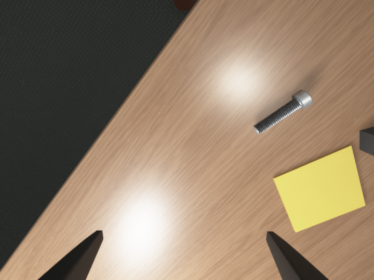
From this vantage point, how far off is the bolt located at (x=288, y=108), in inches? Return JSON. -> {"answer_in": 8.0}
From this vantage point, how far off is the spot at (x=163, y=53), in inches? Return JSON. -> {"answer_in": 7.7}
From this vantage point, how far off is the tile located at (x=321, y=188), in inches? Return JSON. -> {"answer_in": 9.8}
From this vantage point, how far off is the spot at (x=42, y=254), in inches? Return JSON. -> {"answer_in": 10.9}
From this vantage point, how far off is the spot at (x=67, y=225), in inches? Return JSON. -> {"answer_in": 10.3}
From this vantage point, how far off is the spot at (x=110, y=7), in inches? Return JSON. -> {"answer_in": 32.8}
